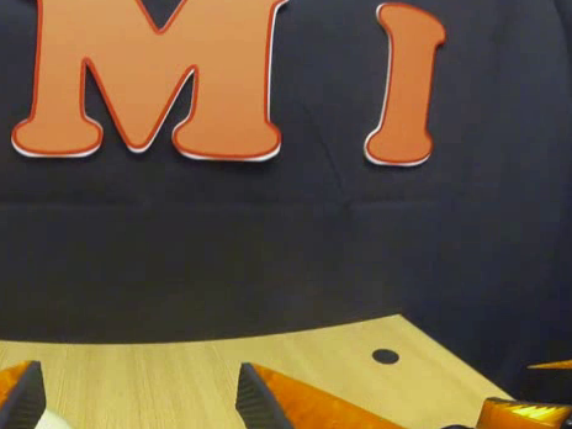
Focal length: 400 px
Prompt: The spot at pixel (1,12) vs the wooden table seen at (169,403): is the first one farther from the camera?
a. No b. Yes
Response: a

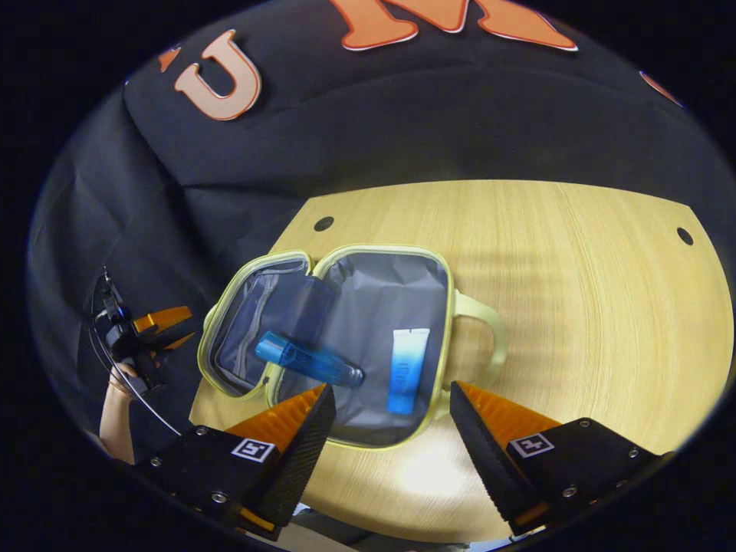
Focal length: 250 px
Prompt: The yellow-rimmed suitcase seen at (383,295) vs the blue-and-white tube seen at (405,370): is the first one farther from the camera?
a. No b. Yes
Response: b

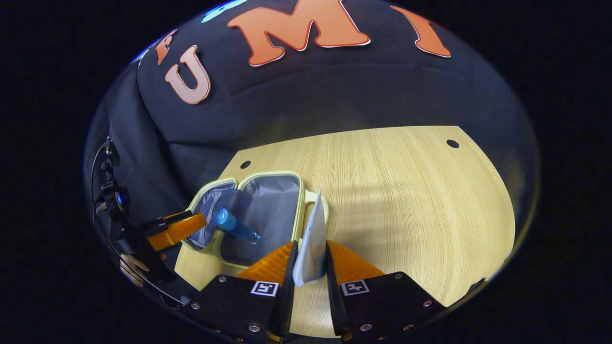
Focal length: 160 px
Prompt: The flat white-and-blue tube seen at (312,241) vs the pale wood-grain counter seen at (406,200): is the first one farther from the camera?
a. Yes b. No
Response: b

